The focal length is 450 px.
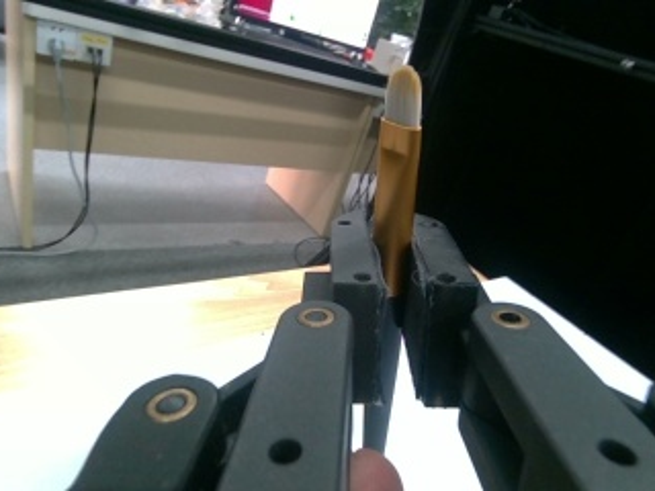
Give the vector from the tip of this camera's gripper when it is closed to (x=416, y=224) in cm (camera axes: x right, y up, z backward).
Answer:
(1.0, 0.7, -0.1)

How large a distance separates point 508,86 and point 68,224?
1.545 meters

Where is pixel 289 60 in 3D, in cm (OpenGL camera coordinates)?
(-10.8, 53.5, -128.2)

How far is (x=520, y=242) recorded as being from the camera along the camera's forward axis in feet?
4.231

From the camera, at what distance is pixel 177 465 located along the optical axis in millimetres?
48

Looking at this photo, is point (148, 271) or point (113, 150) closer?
point (113, 150)

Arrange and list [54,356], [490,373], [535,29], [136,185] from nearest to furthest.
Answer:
[490,373], [54,356], [535,29], [136,185]

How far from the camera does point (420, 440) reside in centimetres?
32.2

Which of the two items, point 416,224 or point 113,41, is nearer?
point 416,224

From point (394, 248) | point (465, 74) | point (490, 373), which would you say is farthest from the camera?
point (465, 74)

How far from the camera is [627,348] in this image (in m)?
1.081

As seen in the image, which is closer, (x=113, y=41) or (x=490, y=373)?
(x=490, y=373)

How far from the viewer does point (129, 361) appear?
305 millimetres

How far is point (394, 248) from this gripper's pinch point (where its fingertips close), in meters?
0.014

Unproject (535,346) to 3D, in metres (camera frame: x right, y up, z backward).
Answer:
(0.031, -0.015, -0.065)

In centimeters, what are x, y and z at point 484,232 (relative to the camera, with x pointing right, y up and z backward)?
(49.3, 4.2, -138.4)

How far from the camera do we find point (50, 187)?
1.774 meters

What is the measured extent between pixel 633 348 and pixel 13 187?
79.41 inches

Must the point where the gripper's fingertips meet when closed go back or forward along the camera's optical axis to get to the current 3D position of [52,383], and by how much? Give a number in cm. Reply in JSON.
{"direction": "forward", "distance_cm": 16.2}

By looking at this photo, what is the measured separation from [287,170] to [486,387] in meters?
2.283

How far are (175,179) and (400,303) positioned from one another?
7.320ft

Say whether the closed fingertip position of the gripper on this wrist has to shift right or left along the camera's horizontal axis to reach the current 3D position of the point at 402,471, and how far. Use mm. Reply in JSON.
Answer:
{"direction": "right", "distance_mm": 37}

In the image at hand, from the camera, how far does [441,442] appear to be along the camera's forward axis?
0.325 m

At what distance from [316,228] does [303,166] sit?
35.6cm

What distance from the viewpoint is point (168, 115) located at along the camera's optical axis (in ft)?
4.738

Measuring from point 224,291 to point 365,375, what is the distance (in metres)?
0.365

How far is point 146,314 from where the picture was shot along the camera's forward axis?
0.374m
